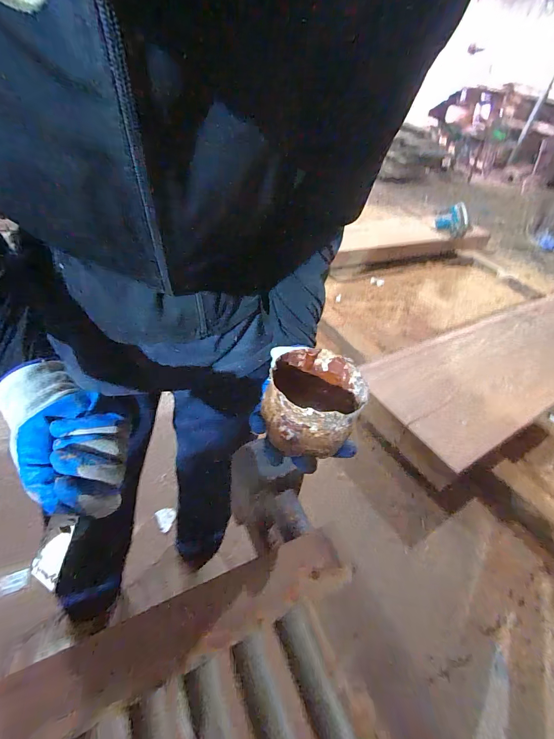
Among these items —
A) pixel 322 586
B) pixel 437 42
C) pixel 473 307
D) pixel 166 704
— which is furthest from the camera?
pixel 473 307

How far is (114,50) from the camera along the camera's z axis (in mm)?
121

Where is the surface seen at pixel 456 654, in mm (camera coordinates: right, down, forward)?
(479, 762, 877)

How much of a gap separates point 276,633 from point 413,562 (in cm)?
96.3

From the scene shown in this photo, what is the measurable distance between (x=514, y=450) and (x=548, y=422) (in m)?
0.342

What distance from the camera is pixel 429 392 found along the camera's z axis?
52.85 inches

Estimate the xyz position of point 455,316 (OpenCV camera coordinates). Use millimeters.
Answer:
(1296, -386, 2385)

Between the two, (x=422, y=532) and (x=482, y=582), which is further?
(x=422, y=532)

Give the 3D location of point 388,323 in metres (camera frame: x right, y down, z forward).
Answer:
(0.717, -0.294, 2.110)

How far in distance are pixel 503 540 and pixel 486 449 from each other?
320 mm

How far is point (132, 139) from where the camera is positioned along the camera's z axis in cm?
14.5

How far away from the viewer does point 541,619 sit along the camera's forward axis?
3.118 feet

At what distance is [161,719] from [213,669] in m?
0.044

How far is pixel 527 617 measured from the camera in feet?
3.054

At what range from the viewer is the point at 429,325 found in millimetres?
2172

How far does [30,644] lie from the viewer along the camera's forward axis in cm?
76.1

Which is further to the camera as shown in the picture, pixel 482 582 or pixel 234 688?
pixel 482 582

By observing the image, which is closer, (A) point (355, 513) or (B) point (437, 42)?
(B) point (437, 42)

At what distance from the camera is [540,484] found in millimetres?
1231

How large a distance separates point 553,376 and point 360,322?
1008mm

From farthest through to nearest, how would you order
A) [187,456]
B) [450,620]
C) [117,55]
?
[450,620] → [187,456] → [117,55]

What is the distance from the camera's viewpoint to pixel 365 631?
0.301 meters

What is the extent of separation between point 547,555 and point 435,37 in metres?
1.469
